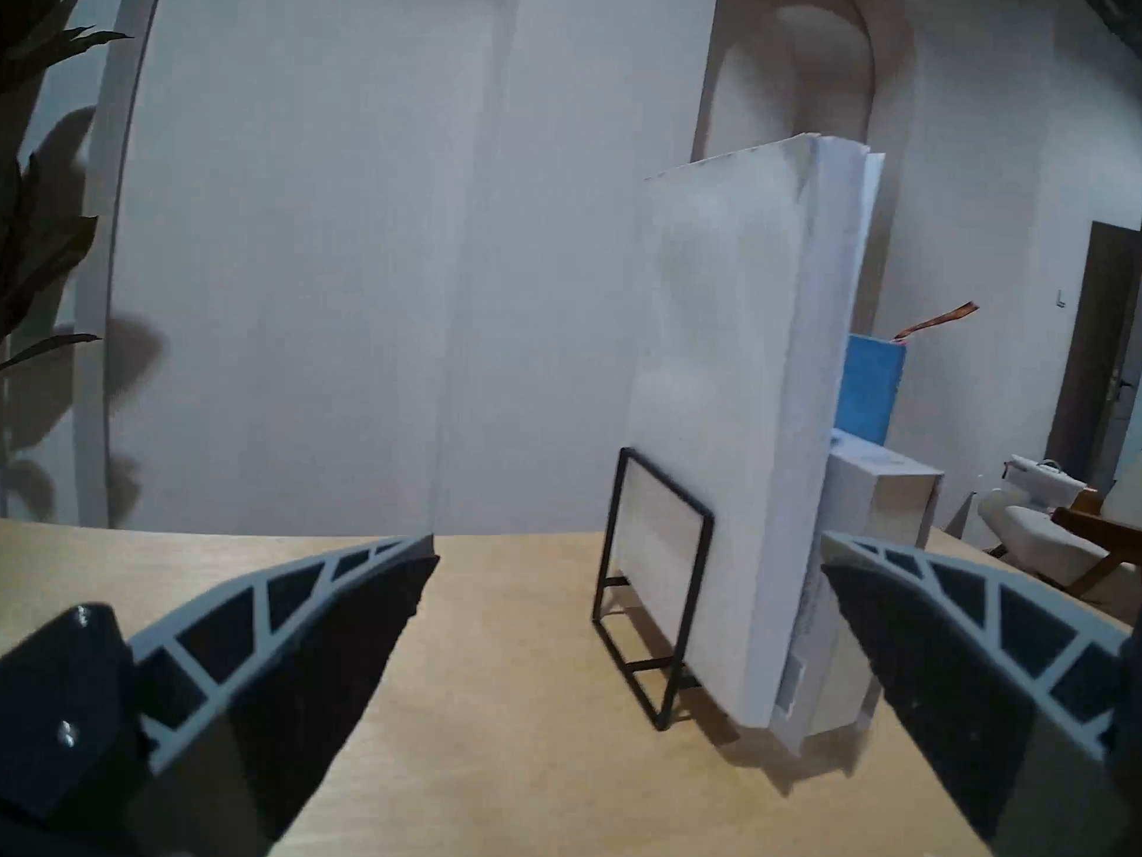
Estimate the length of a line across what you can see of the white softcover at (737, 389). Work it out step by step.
True size ≈ 28.5 cm
Opposite edges: (708, 691), (762, 146)
Size in pixels = sqrt((762 - 708)^2 + (691 - 146)^2) = 548 px
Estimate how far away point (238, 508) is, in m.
1.295
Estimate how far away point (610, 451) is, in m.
1.508
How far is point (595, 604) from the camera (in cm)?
42.0
